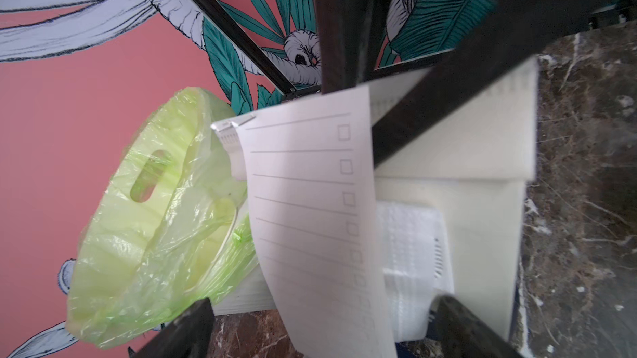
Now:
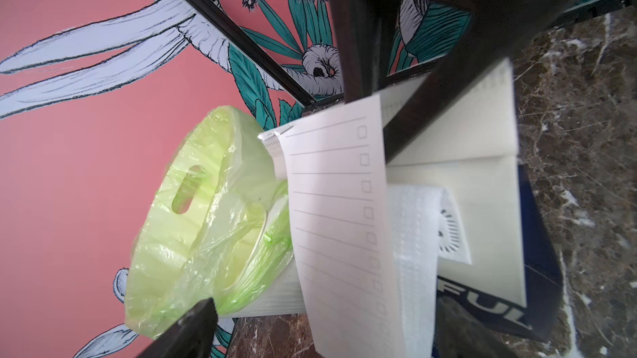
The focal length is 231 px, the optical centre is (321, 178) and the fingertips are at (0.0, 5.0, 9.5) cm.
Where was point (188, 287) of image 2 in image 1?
[141, 292]
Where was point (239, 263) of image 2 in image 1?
[204, 264]
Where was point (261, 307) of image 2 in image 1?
[227, 306]
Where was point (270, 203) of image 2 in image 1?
[241, 199]
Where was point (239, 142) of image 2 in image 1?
[208, 130]
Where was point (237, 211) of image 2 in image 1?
[203, 208]
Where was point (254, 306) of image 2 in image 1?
[220, 306]
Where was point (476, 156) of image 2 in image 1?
[479, 176]
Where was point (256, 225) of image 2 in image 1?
[225, 222]
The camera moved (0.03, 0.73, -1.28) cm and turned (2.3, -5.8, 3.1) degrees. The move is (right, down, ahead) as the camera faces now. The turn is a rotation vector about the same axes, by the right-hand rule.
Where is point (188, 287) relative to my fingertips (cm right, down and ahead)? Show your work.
In image 1: (141, 292)
Lens distortion: small
Without the rotation = (141, 292) rotated by (-2.3, 5.8, -3.1) degrees = (179, 304)
Parallax in y = 304 - 287 = 17 px
Pixels from centre = 304 - 178 = 126 px
Depth = (focal length * move down - pixels from centre * move ahead) / parallax = (231 * 0.73 - 126 * (-1.28)) / 17 = (168.63 - (-161.28)) / 17 = 329.91 / 17 = 19.4 cm
Right of the camera ~ -11.2 cm
Down from the camera ~ 8.6 cm
Offset = (right, down, depth) - fingertips = (-11.2, 8.6, 19.4) - (0.0, 5.0, 9.5) = (-11.2, 3.6, 9.9) cm
Would the fingertips close on that exact spot? no
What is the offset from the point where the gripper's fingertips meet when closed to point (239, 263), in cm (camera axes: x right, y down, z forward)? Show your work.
In image 1: (204, 264)
Lens distortion: small, but non-square pixels can throw off triangulation
Depth ~ 22.6 cm
Right of the camera ~ -8.0 cm
Down from the camera ~ 7.8 cm
Offset = (right, down, depth) - fingertips = (-8.0, 7.8, 22.6) - (0.0, 5.0, 9.5) = (-8.0, 2.8, 13.1) cm
Would the fingertips close on that exact spot? no
